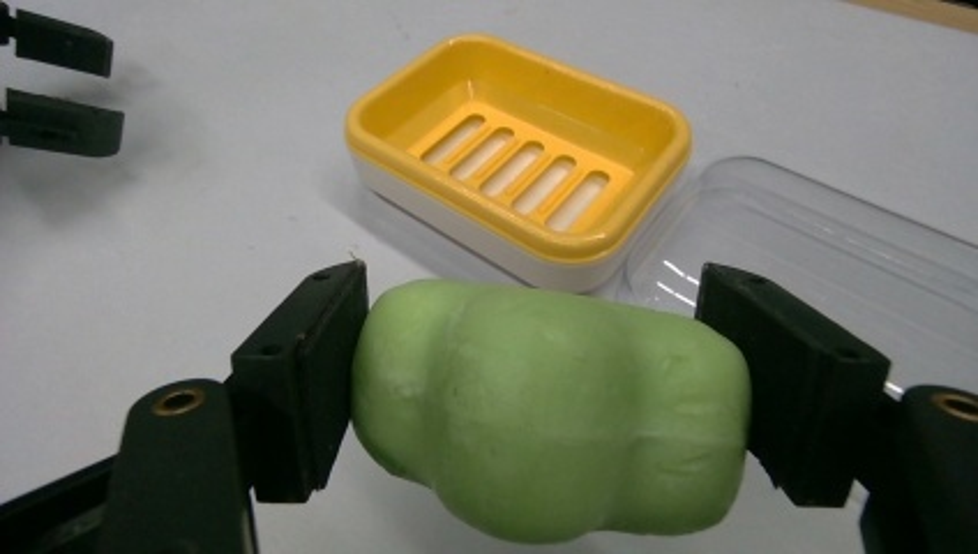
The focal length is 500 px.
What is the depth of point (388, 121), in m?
0.228
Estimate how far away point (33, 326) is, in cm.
20.1
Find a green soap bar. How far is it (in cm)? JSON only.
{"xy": [552, 402], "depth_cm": 6.3}
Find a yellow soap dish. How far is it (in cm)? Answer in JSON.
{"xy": [527, 155], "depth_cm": 23.5}
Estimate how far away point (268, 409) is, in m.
0.067
